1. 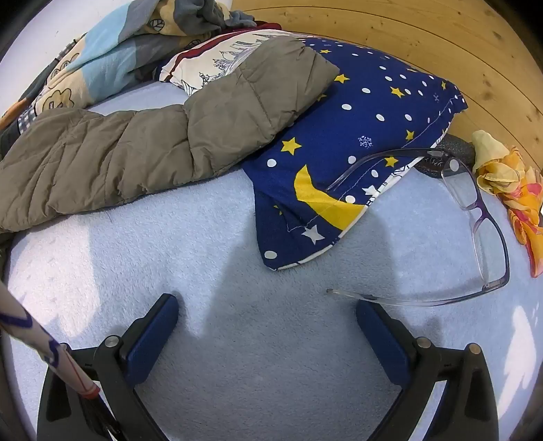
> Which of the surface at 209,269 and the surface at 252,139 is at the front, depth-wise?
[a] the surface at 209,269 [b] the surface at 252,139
a
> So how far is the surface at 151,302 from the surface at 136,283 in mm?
14 mm
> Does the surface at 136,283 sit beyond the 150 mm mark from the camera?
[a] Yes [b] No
b
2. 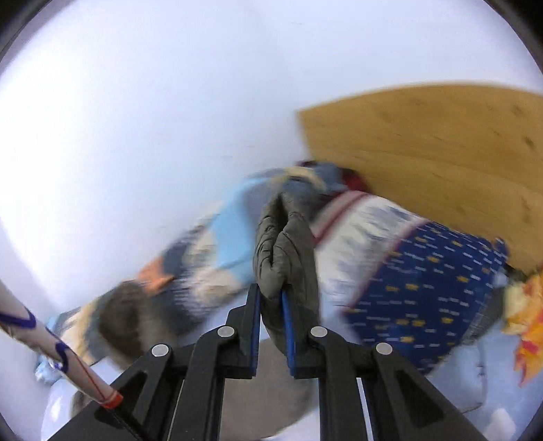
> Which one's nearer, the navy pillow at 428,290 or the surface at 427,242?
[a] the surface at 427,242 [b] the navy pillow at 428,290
b
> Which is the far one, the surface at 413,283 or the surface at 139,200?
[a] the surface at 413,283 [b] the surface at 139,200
b
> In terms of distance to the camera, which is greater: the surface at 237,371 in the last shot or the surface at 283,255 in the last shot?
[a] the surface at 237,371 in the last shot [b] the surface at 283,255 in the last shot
b
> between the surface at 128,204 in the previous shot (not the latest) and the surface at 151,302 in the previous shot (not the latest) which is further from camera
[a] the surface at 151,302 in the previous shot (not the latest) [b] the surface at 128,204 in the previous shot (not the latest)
b
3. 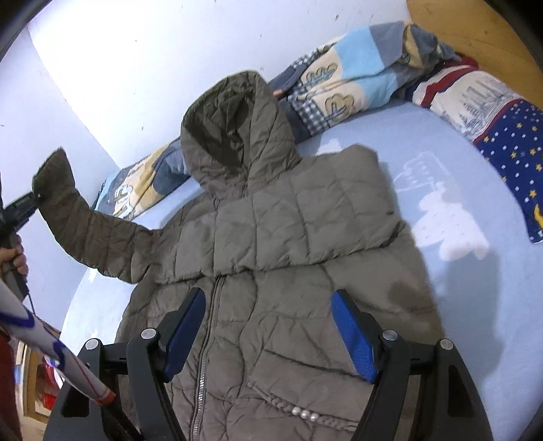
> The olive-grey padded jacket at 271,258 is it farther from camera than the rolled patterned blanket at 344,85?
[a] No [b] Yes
a
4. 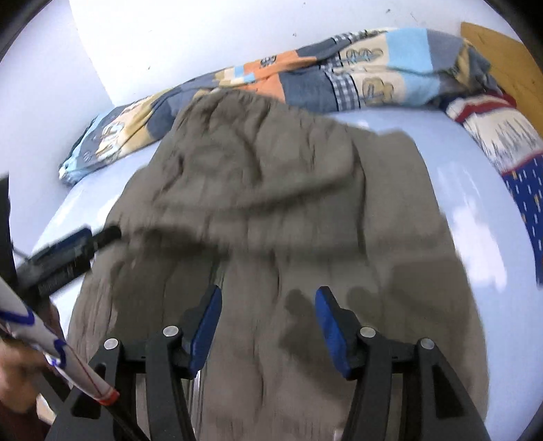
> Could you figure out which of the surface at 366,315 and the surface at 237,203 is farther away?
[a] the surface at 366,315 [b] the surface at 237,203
b
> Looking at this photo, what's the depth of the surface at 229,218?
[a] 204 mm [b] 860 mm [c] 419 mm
a
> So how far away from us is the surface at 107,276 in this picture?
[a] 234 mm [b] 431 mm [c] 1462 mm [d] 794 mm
a
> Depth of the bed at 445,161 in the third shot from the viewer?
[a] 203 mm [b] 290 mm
b
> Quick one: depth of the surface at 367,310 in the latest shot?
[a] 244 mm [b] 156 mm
b
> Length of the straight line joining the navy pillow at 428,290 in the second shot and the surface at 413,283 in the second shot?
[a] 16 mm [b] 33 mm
b
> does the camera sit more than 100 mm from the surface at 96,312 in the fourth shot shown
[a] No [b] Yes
b
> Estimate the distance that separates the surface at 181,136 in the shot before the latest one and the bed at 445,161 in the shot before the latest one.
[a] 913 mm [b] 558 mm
b
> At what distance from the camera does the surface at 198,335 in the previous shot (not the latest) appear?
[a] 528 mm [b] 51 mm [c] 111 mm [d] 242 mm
d
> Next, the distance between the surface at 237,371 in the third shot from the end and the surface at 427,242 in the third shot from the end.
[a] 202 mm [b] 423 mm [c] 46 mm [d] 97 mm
b
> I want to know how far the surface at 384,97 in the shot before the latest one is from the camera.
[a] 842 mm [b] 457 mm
b
